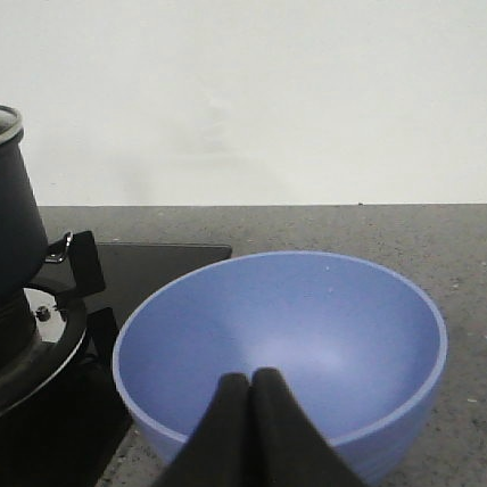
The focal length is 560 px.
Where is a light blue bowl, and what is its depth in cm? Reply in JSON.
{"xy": [283, 353], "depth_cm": 31.4}
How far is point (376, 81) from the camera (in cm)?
50.5
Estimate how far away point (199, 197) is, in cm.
60.3
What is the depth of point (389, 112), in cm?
51.5
